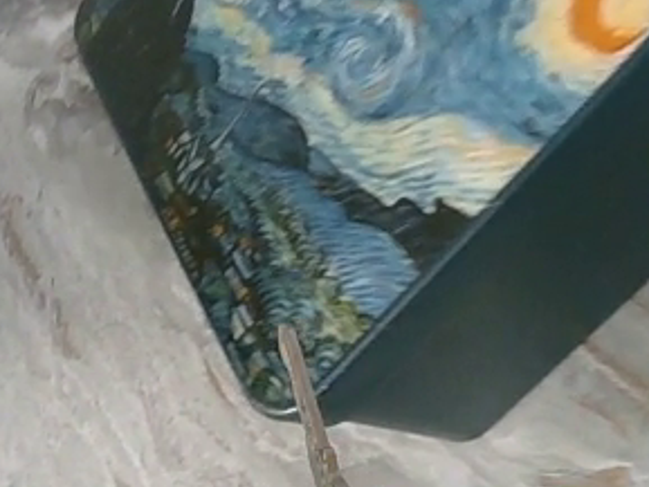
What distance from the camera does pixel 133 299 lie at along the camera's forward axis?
34.9 cm

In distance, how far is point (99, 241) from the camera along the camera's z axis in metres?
0.374

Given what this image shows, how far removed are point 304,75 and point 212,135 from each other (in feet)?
0.103

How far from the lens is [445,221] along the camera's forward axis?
0.558 feet

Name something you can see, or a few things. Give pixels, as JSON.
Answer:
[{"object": "thin metal key", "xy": [313, 429]}]

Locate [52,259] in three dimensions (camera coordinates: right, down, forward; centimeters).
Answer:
(-12.1, 0.7, 39.5)

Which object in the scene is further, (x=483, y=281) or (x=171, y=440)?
(x=171, y=440)

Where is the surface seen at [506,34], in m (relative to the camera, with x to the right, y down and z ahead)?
(0.036, -0.041, 0.172)

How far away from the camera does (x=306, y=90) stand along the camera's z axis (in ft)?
0.673

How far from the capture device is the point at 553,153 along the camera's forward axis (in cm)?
15.9

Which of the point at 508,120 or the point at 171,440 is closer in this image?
the point at 508,120

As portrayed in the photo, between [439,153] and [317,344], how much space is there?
0.153 ft

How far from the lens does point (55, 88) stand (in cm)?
43.6

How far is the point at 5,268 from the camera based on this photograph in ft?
1.375

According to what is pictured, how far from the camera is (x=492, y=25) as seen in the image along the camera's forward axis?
0.175m

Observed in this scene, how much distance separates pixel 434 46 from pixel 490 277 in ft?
0.164

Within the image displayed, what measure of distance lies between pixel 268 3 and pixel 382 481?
13.7 cm

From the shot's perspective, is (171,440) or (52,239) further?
(52,239)
